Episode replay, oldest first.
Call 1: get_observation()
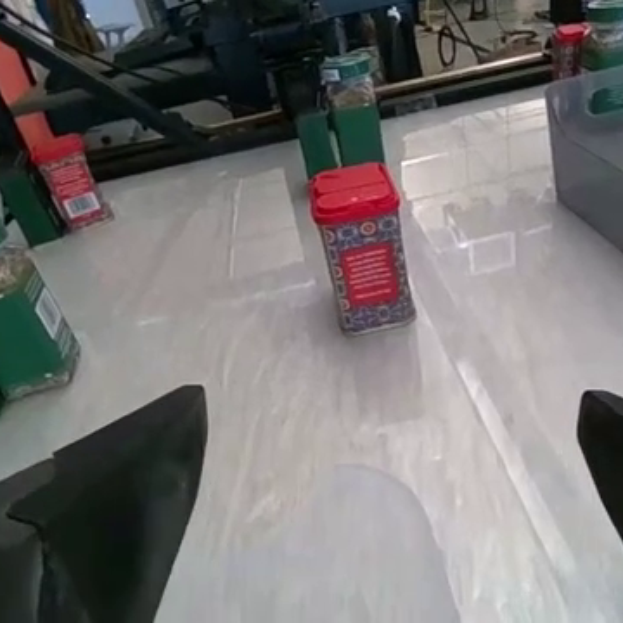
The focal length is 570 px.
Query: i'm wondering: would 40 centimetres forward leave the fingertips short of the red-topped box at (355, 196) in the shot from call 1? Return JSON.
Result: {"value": false}
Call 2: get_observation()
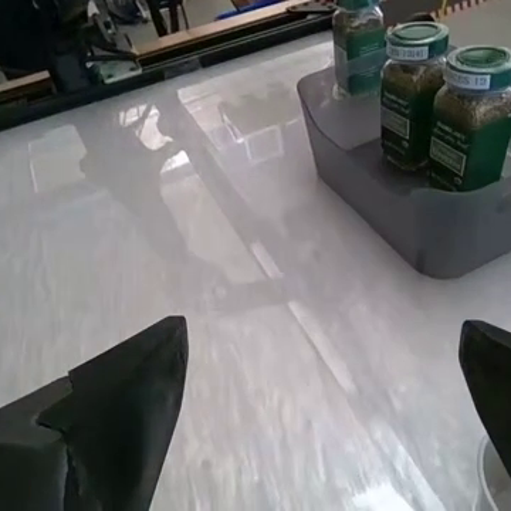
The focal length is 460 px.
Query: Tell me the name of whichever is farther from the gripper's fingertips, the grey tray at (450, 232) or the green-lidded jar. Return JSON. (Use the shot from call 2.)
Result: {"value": "green-lidded jar"}
